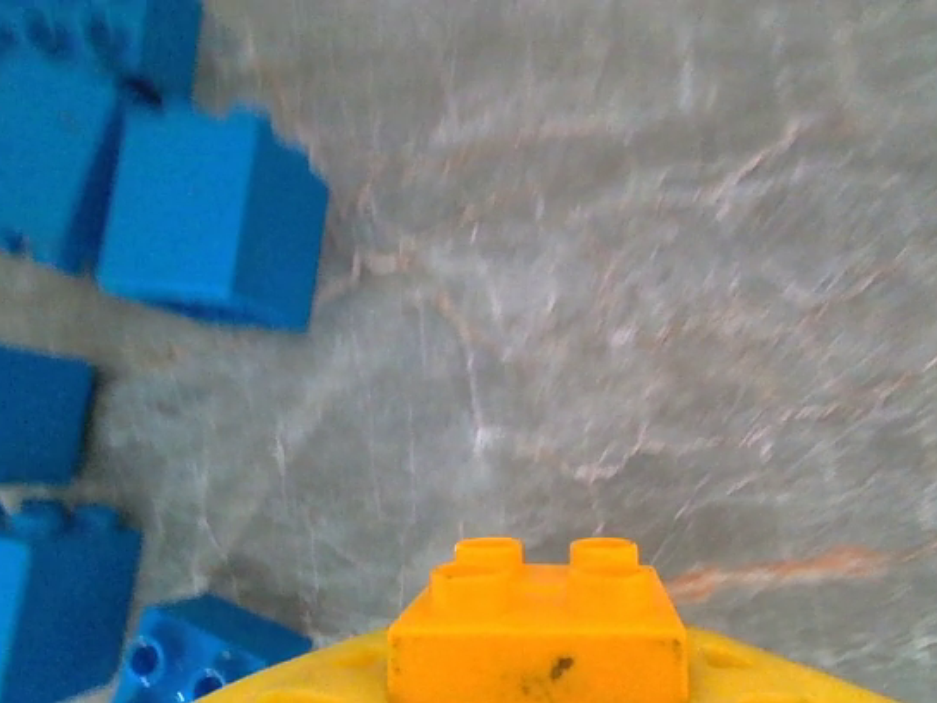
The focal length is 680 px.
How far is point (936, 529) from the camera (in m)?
0.139
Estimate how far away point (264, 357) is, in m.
0.168
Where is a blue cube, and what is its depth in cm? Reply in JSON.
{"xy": [54, 116], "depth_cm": 14.6}
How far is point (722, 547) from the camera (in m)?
0.145
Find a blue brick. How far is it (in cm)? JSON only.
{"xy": [216, 224], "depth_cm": 13.7}
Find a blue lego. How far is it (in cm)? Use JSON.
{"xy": [62, 567], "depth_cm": 14.8}
